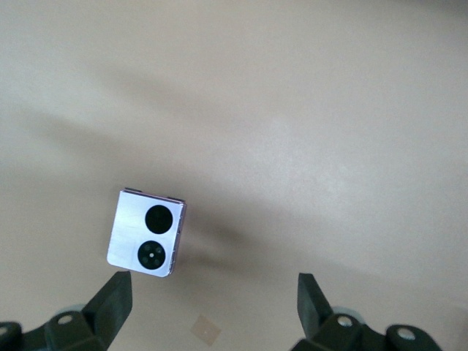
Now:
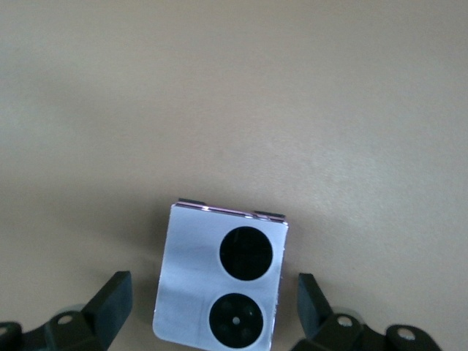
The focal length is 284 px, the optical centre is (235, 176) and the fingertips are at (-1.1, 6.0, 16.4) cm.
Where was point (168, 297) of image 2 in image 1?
[116, 241]
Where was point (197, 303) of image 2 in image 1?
[131, 245]
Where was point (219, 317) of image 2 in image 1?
[143, 253]
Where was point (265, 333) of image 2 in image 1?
[166, 262]
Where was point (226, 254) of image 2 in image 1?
[148, 219]
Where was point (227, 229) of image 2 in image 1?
[150, 206]
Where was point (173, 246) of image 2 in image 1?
[120, 214]
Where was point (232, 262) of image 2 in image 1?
[151, 223]
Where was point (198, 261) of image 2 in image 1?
[133, 222]
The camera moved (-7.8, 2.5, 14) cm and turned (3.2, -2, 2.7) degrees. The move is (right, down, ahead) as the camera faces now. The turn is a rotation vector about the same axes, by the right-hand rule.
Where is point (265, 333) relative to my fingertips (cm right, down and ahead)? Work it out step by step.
In image 1: (166, 262)
Lens distortion: small
Without the rotation = (166, 262) rotated by (-3.2, 2, -2.7) degrees = (180, 282)
Parallax in x = 180 − 265 = -85 px
Pixels from centre = 180 − 235 = -55 px
Depth = (focal length × move right − pixels from centre × move ahead) ÷ parallax = (284 × (-7.8) − (-55) × 14) ÷ (-85) = (-2215.2 − (-770)) ÷ (-85) = -1445.2 ÷ (-85) = 17.0 cm
Right of the camera = (x − centre x) × depth ÷ focal length = (265 − 235) × 17.0 ÷ 284 = 1.8 cm
Down from the camera = (y − centre y) × depth ÷ focal length = (333 − 176) × 17.0 ÷ 284 = 9.4 cm
From the fingertips = (right, down, depth) − fingertips = (1.8, 9.4, 17.0) − (-1.1, 6.0, 16.4) = (2.9, 3.4, 0.6) cm
If I closed now, would that point be between the fingertips? no
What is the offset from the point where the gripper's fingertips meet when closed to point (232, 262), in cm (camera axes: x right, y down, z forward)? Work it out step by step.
In image 1: (151, 223)
Lens distortion: small
Without the rotation = (151, 223) rotated by (-3.2, 2, -2.7) degrees = (163, 243)
Parallax in x = 163 − 232 = -69 px
Pixels from centre = 163 − 235 = -72 px
Depth = (focal length × move right − pixels from centre × move ahead) ÷ parallax = (284 × (-7.8) − (-72) × 14) ÷ (-69) = (-2215.2 − (-1008)) ÷ (-69) = -1207.2 ÷ (-69) = 17.5 cm
Right of the camera = (x − centre x) × depth ÷ focal length = (232 − 235) × 17.5 ÷ 284 = -0.2 cm
Down from the camera = (y − centre y) × depth ÷ focal length = (262 − 176) × 17.5 ÷ 284 = 5.3 cm
From the fingertips = (right, down, depth) − fingertips = (-0.2, 5.3, 17.5) − (-1.1, 6.0, 16.4) = (0.9, -0.7, 1.1) cm
If I closed now, would that point be between the fingertips? maybe
